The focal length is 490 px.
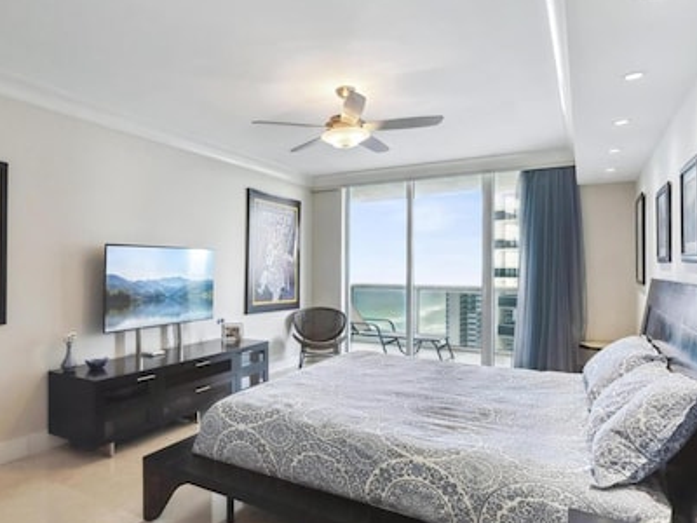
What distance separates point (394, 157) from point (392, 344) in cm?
243

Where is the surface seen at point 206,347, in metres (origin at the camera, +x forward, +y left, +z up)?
(4.59, 1.37, -0.82)

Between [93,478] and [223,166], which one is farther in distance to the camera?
[223,166]

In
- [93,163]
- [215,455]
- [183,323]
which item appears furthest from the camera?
[183,323]

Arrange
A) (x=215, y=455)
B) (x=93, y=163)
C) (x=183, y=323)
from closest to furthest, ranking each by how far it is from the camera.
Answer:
1. (x=215, y=455)
2. (x=93, y=163)
3. (x=183, y=323)

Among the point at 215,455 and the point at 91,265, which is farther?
the point at 91,265

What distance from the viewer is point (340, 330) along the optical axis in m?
6.13

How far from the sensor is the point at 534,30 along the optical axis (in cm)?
264

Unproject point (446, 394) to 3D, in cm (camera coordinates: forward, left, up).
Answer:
(296, -56, -78)

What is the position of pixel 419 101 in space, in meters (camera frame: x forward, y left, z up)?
(3.73, -0.52, 1.21)

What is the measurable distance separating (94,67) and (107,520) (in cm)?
267

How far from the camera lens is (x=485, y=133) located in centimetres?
465

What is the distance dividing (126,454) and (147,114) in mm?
2655

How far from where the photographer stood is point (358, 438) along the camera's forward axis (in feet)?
7.24

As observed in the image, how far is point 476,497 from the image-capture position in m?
1.91

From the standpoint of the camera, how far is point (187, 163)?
465 centimetres

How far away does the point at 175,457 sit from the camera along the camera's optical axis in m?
2.59

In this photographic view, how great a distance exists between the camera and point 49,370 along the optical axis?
11.2ft

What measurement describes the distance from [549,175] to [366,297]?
2666 millimetres

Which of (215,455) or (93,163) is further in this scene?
(93,163)

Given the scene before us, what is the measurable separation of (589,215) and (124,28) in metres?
4.74

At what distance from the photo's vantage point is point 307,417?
2378 millimetres

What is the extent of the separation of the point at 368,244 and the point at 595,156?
3060mm
